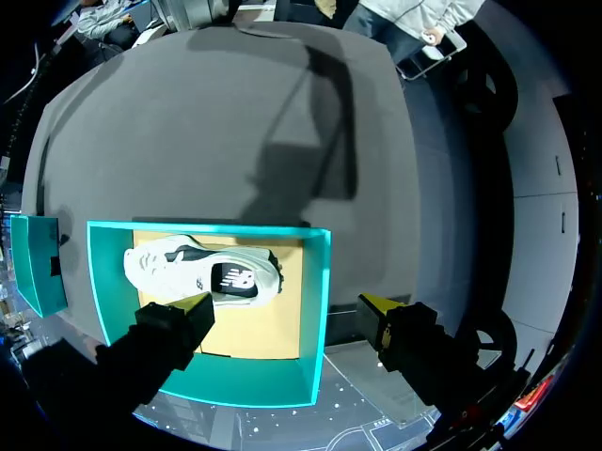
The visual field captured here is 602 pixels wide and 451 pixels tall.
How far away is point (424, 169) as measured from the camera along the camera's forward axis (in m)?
1.229

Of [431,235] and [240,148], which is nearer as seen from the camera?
[240,148]

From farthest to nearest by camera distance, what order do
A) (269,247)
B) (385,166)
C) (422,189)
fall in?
(422,189) → (385,166) → (269,247)

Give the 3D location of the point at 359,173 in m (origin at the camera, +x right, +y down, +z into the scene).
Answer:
(0.138, -0.104, 0.385)

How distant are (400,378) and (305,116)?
1.601ft

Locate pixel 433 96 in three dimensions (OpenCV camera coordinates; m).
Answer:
(1.378, -1.255, 1.280)

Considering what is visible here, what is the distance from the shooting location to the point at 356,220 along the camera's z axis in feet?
1.258

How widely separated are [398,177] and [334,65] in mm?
328

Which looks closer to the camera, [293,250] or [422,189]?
[293,250]

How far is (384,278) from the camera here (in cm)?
39.2

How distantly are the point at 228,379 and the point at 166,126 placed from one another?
53.2 cm

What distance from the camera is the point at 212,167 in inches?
13.78

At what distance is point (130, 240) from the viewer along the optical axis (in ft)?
1.020

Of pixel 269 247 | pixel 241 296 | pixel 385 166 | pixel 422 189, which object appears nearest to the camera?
pixel 241 296

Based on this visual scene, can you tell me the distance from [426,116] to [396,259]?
1629 millimetres

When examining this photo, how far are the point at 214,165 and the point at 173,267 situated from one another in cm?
20.3

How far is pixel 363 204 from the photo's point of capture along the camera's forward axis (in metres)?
0.386

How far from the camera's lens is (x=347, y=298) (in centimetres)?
38.1

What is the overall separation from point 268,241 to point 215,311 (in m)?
0.175

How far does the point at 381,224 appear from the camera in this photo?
1.282ft

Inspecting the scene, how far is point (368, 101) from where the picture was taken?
390 mm

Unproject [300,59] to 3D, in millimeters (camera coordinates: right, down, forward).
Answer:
(19, -409, 371)

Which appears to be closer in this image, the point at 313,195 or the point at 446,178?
the point at 313,195
